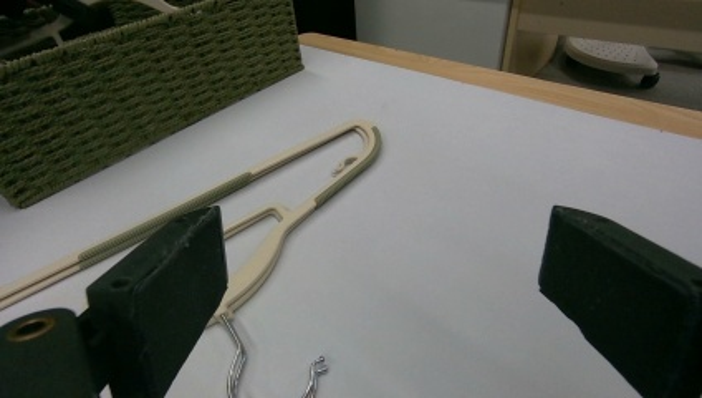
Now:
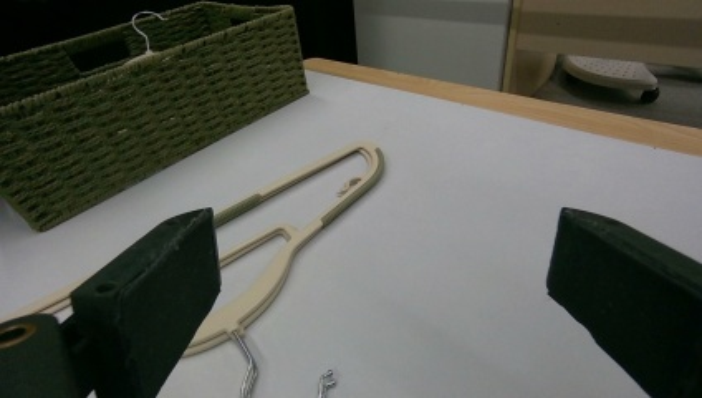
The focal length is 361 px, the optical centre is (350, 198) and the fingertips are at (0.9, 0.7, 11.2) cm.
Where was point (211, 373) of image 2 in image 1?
[198, 357]
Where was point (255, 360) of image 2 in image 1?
[243, 344]
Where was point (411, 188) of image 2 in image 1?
[408, 169]
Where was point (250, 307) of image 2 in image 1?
[239, 290]
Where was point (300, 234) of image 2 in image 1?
[292, 215]
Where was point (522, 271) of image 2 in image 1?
[519, 261]
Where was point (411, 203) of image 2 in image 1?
[408, 184]
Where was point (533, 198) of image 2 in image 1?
[535, 182]
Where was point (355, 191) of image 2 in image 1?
[350, 171]
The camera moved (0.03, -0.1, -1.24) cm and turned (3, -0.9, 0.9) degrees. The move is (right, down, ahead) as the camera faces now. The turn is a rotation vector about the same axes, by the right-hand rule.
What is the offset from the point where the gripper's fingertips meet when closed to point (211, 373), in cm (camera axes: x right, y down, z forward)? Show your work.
Match in image 1: (198, 357)
Lens distortion: small
Corrected for the turn = (198, 357) rotated by (-3, 0.9, -0.9) degrees = (204, 381)
Parallax in y = 381 - 373 = 8 px, too small to triangulate
Depth by eye ≈ 22.3 cm
Right of the camera = (x - centre x) * depth / focal length = (211 - 350) * 22.3 / 361 = -8.6 cm
Down from the camera = (y - centre y) * depth / focal length = (373 - 198) * 22.3 / 361 = 10.8 cm
From the fingertips = (right, down, depth) - fingertips = (-8.6, 10.8, 22.3) - (0.9, 0.7, 11.2) = (-9.5, 10.1, 11.1) cm
Between the fingers? no
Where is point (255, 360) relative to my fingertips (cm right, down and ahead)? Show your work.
Match in image 1: (243, 344)
Lens distortion: small
Corrected for the turn = (243, 344) rotated by (-3, 0.9, -0.9) degrees = (249, 367)
Parallax in y = 367 - 360 = 7 px, too small to triangulate
Depth by eye ≈ 22.7 cm
Right of the camera = (x - centre x) * depth / focal length = (255 - 350) * 22.7 / 361 = -6.0 cm
Down from the camera = (y - centre y) * depth / focal length = (360 - 198) * 22.7 / 361 = 10.2 cm
From the fingertips = (right, down, depth) - fingertips = (-6.0, 10.2, 22.7) - (0.9, 0.7, 11.2) = (-6.9, 9.5, 11.5) cm
Between the fingers? no
